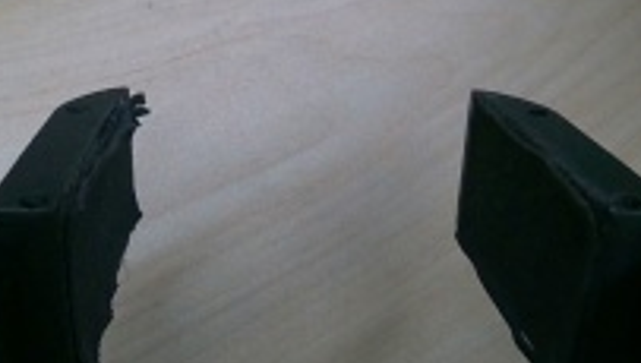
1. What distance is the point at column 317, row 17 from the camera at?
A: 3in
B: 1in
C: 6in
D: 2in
C
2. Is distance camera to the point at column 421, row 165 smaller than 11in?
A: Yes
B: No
A
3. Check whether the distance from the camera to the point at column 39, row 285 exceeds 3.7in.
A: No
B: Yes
A
